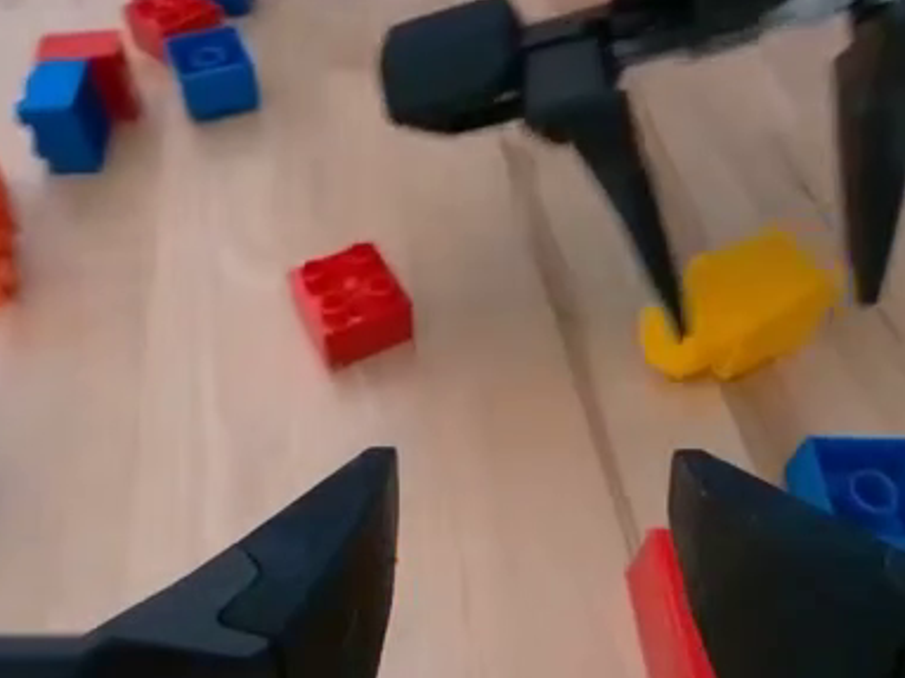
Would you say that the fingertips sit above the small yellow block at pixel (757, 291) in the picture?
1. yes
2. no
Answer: 2
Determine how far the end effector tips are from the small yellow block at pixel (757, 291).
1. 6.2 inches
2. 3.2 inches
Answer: 1
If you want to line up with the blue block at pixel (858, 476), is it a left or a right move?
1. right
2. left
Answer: 1
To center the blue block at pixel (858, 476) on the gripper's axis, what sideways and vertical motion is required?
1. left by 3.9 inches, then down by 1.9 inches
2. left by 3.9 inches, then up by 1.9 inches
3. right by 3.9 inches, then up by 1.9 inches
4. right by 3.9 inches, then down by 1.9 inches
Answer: 4
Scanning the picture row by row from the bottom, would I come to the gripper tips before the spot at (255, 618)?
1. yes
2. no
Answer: 2
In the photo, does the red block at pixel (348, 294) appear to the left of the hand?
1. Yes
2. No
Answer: 1
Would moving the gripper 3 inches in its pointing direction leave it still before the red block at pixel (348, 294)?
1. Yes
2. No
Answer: 1
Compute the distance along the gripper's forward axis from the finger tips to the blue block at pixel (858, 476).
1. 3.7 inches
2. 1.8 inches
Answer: 1
